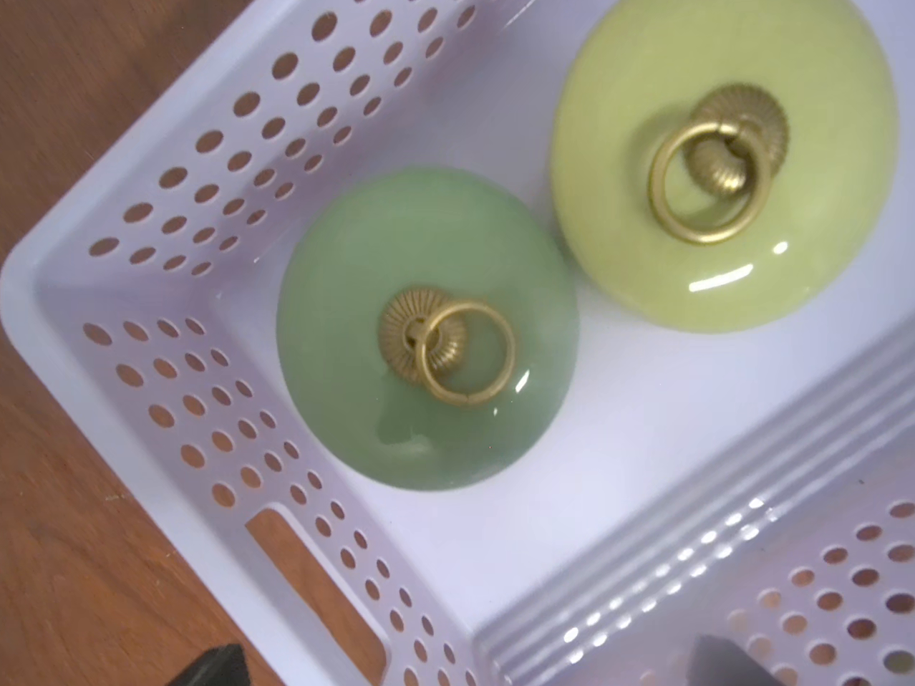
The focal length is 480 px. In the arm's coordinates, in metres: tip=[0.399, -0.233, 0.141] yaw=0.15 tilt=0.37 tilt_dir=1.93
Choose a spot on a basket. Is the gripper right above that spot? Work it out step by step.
Basket: at (688, 427)
Where the gripper would land: (495, 473)
Gap right in the image ≈ 0.084 m
Gap up in the image ≈ 0.021 m
Image right, in the arm's axes = (cos(yaw), sin(yaw)) = (cos(0.15), sin(0.15)) = (0.989, 0.149)
Image up, in the arm's axes = (-sin(yaw), cos(yaw)) = (-0.149, 0.989)
Move = gap right * image right + gap up * image up = 0.084 * (0.989, 0.149) + 0.021 * (-0.149, 0.989) = (0.080, 0.033) m
Target = tip + move = (0.399, -0.233) + (0.080, 0.033) = (0.479, -0.200) m
Length of the move = sqrt(0.080^2 + 0.033^2) = 0.087 m
Lined up (within 0.02 m)? 0.087 >= 0.02, so no
